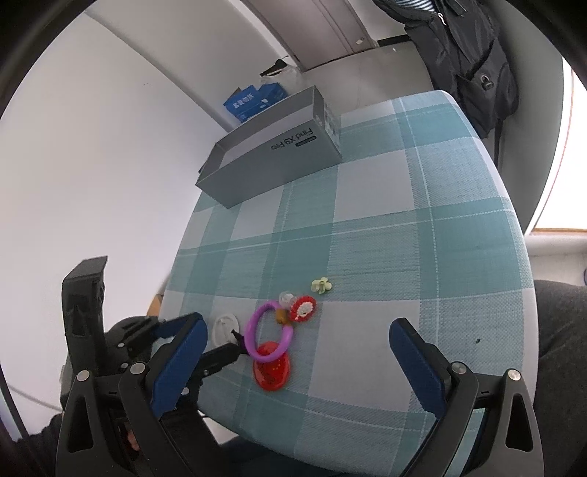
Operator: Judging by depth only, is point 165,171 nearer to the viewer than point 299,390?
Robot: no
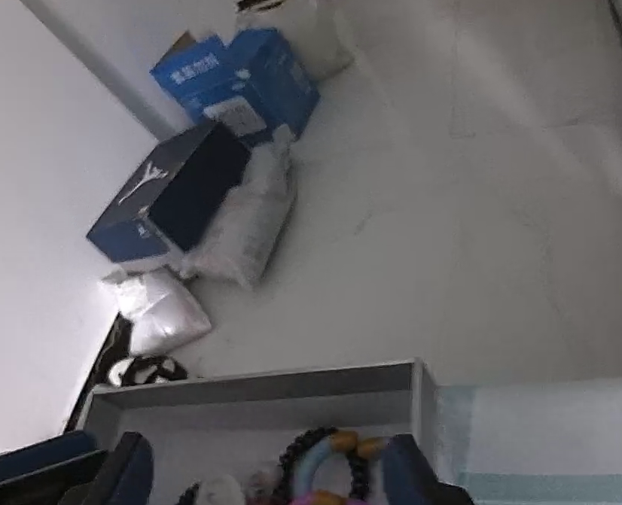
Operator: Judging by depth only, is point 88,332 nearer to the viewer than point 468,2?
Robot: yes
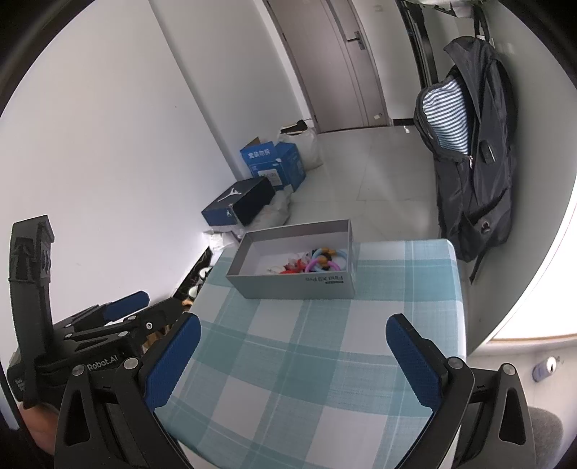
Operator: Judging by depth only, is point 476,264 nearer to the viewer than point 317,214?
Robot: yes
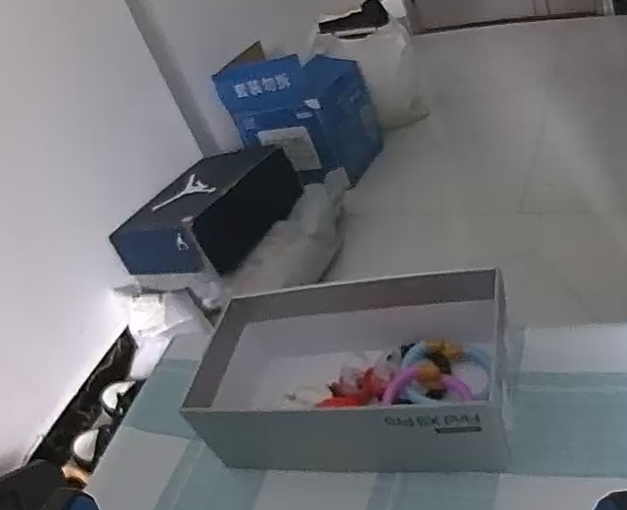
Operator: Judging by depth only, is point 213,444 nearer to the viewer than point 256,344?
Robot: yes
